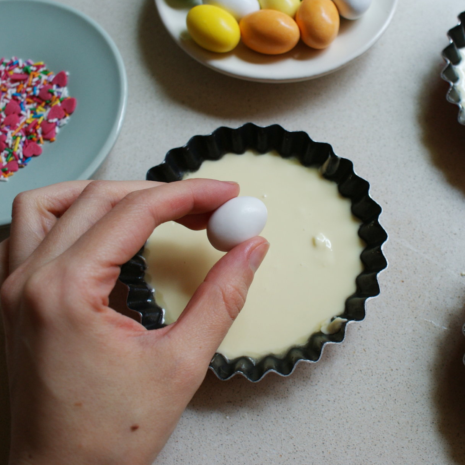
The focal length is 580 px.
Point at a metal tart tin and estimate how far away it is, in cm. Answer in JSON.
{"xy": [308, 158], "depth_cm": 28.1}
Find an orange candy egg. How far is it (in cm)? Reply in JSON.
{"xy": [269, 31], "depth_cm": 28.9}
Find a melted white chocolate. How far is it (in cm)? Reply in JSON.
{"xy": [288, 263], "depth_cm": 26.1}
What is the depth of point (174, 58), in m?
0.33
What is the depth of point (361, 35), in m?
0.31
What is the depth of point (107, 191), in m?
0.23
